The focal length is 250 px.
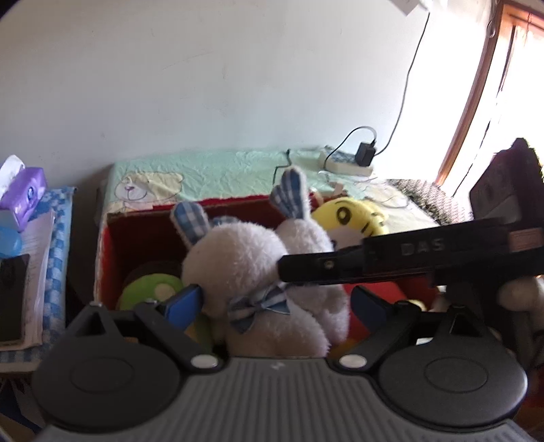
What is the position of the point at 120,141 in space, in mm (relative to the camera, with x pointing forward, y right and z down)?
(498, -388, -204)

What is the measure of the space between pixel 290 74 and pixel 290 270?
2.059 ft

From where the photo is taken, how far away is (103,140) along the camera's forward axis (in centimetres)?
47.1

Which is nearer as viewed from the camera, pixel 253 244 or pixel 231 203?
pixel 253 244

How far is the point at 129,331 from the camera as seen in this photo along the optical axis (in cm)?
7.9

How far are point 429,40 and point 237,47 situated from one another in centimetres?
81.4

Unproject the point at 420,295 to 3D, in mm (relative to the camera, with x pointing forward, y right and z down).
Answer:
(234, 149, 74)

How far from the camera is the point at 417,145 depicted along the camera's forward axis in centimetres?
108.9

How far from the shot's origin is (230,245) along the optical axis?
0.155 m

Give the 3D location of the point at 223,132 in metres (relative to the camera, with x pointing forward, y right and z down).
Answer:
(0.628, -0.152, -0.249)

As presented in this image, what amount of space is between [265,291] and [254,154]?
0.590 meters

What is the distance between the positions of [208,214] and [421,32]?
1.044 m

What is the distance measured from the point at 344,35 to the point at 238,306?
0.774m

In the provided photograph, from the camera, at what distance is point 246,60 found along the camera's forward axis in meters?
0.523

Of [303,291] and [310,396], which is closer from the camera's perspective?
[310,396]

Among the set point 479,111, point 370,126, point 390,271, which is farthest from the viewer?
point 479,111

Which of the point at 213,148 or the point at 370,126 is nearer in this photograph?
the point at 213,148

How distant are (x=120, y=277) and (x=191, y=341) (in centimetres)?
19.8

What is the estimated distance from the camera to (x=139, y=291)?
14.8cm

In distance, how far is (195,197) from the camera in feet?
1.542

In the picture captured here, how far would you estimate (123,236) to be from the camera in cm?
21.3

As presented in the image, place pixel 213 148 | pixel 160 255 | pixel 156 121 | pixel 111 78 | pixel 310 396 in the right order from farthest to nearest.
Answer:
pixel 213 148
pixel 156 121
pixel 111 78
pixel 160 255
pixel 310 396

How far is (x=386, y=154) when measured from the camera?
1.019m
